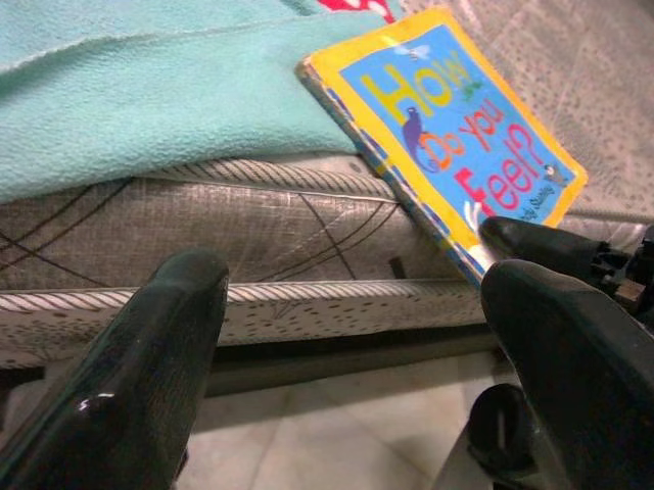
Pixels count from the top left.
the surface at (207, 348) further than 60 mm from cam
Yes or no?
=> Yes.
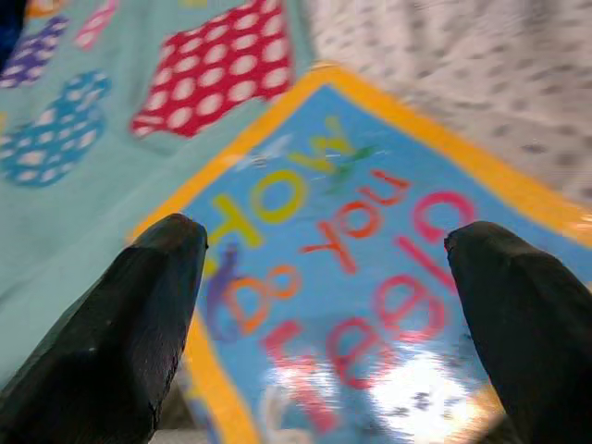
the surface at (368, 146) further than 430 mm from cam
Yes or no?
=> No.
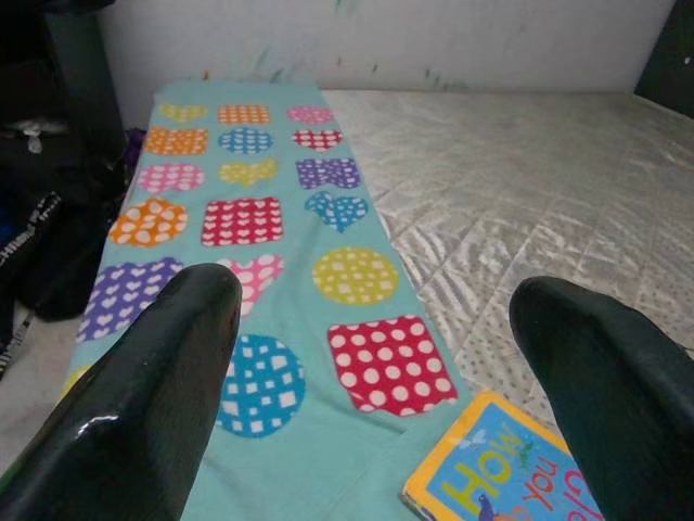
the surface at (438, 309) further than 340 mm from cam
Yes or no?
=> Yes.
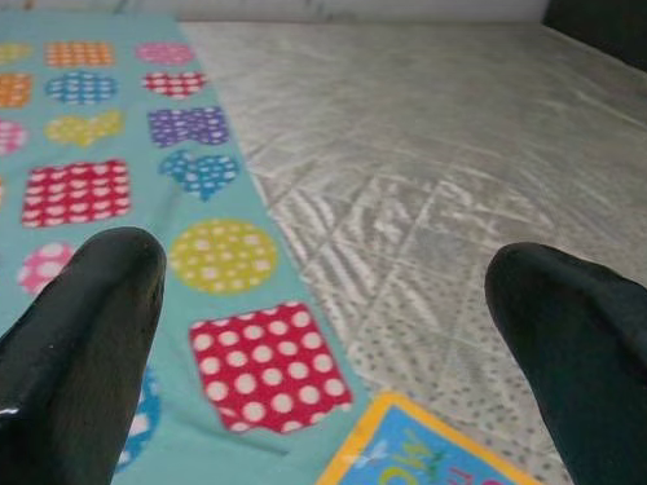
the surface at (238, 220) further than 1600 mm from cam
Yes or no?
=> No.
